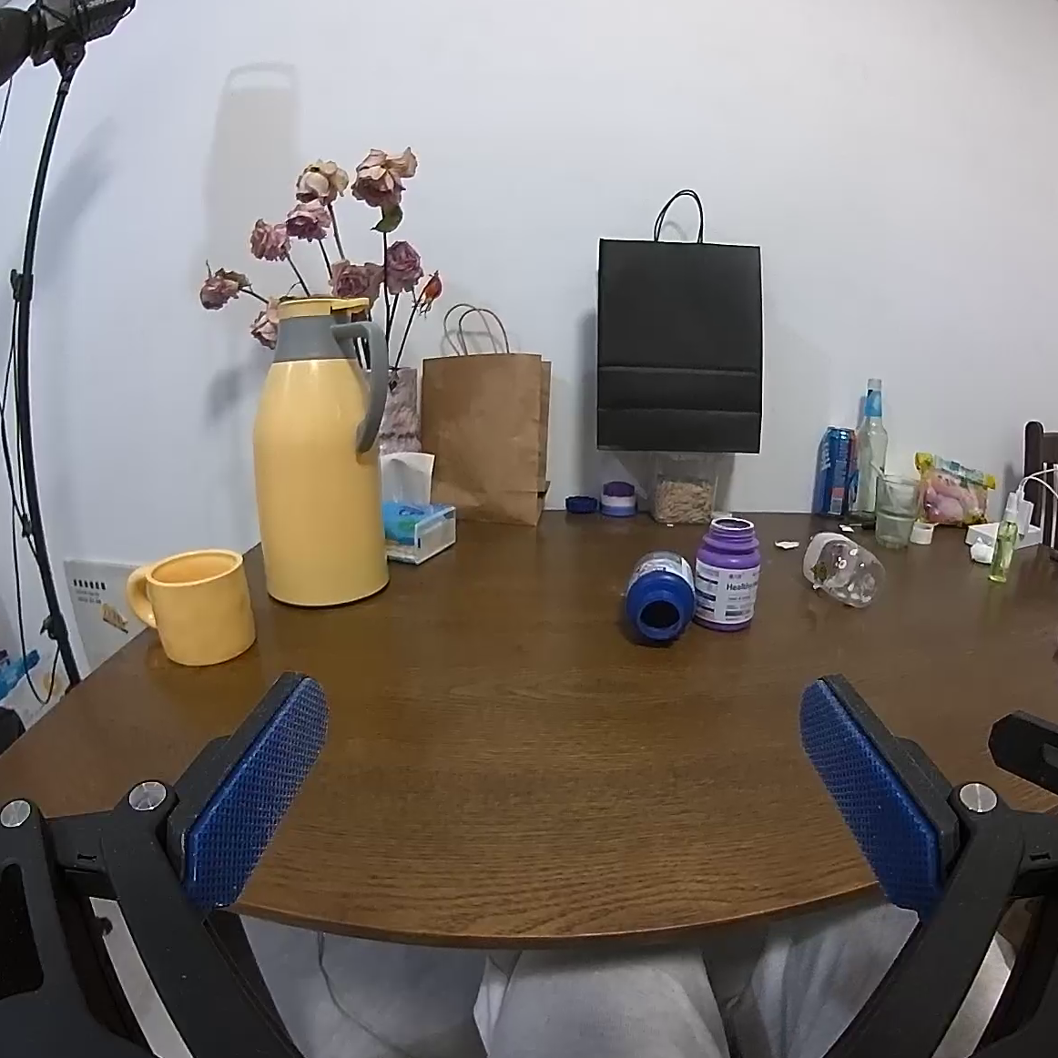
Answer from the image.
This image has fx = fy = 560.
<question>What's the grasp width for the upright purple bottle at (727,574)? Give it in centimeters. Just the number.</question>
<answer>6.3</answer>
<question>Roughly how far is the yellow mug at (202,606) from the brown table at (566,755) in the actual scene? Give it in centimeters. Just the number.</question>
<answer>31.1</answer>
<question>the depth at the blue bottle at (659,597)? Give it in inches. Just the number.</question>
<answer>18.6</answer>
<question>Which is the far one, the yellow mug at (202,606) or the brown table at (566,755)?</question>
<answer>yellow mug</answer>
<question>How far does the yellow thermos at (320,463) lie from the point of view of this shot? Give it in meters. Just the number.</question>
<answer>0.500</answer>
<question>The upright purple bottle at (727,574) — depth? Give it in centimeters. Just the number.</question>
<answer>50.1</answer>
